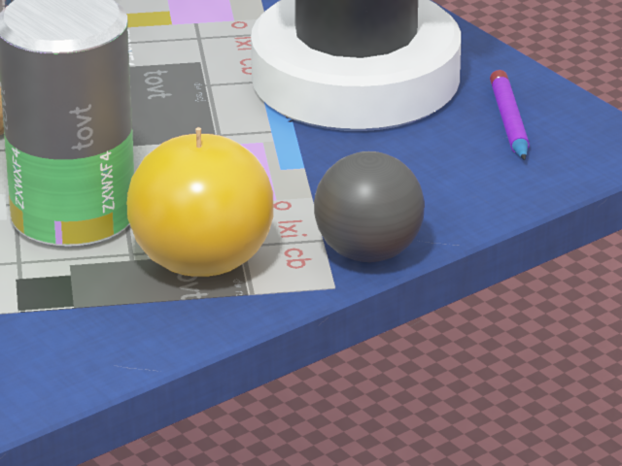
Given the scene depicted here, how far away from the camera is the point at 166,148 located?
1297 millimetres

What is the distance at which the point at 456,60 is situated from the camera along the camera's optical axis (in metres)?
1.459

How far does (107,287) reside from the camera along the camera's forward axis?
1309mm

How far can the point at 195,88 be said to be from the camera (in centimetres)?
148.3

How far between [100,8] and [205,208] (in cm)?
11.9

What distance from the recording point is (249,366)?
1.274m

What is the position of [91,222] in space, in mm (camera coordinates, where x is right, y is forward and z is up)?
(-113, 1330, 5)

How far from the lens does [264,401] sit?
88.74 inches

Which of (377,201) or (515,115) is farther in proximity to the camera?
(515,115)

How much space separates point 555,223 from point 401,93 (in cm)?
12.3

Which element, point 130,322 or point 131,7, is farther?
point 131,7

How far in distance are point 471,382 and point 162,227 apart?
1029 millimetres

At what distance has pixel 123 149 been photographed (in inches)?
52.15

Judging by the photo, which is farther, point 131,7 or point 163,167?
point 131,7

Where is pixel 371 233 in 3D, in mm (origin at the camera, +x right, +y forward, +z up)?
(30, 1295, 0)

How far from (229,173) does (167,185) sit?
0.032 meters

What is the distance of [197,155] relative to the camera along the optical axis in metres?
1.286

